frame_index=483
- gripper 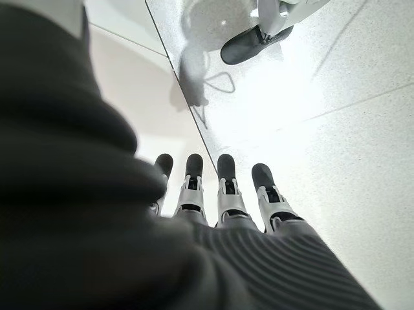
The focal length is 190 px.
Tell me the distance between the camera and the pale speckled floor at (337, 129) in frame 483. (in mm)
Approx. 525 mm
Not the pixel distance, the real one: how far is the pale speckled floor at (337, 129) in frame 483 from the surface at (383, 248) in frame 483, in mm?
Approx. 407 mm
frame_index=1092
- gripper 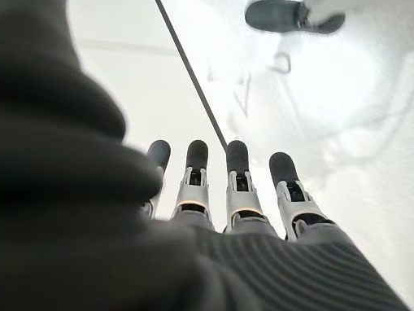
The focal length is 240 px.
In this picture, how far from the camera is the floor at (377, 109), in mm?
Approx. 489 mm
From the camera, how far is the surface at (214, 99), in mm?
Approx. 575 mm
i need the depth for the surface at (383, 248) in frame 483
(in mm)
Approx. 573 mm
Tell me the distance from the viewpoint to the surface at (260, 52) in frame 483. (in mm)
Approx. 518 mm
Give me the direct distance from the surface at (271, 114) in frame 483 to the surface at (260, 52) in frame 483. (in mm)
Approx. 171 mm
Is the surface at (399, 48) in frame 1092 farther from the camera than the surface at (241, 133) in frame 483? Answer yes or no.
No
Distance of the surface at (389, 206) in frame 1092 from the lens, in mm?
Approx. 529 mm
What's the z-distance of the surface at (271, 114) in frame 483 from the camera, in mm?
Approx. 551 mm
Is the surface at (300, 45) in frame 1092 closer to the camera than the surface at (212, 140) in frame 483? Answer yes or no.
Yes
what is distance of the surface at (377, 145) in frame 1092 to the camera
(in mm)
Approx. 506 mm
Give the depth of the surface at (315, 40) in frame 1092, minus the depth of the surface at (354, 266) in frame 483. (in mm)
-122 mm
